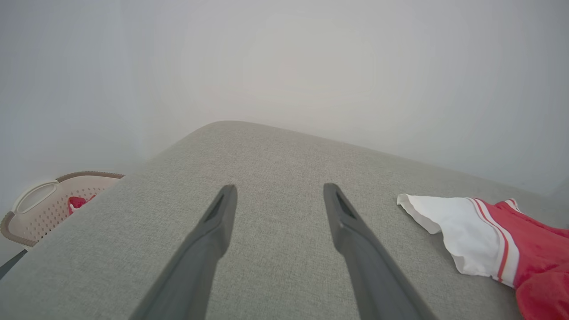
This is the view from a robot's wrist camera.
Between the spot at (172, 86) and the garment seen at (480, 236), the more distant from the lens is the spot at (172, 86).
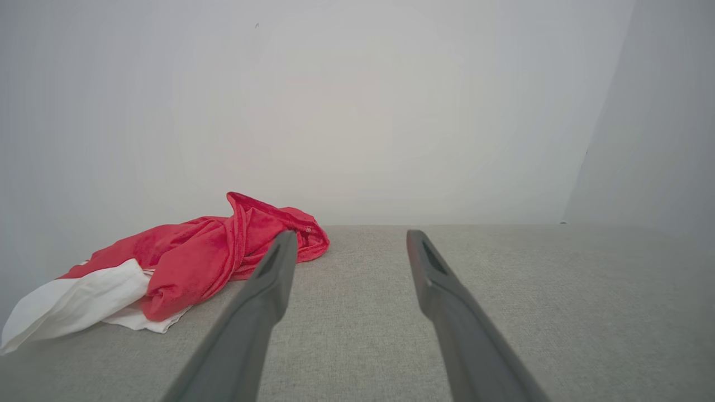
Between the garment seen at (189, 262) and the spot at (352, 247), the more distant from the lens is the spot at (352, 247).
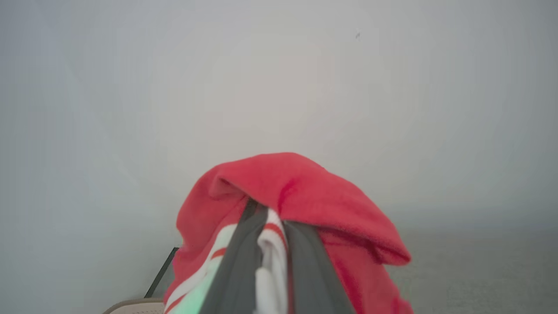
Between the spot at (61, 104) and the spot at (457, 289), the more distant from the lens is the spot at (61, 104).
